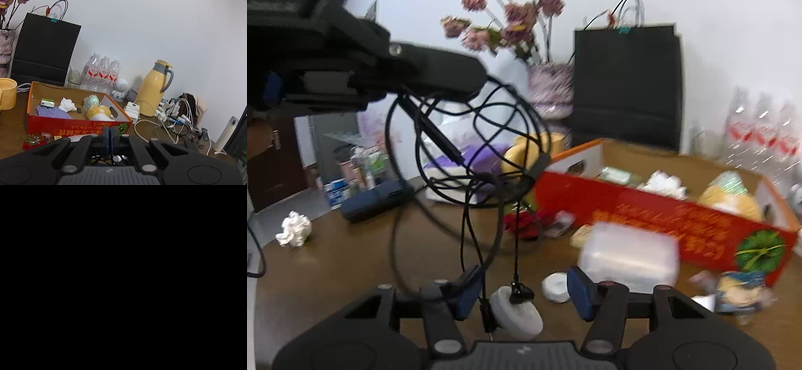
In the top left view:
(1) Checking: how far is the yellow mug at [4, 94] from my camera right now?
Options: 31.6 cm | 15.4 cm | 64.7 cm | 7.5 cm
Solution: 31.6 cm
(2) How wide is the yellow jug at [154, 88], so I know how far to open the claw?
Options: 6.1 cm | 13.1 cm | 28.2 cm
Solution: 13.1 cm
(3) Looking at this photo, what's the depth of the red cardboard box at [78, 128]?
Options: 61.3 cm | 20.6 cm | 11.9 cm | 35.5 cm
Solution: 35.5 cm
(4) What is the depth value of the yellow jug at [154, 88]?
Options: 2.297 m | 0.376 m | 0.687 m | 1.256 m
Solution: 0.687 m
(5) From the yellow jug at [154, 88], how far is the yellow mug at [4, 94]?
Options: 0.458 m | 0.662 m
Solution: 0.662 m
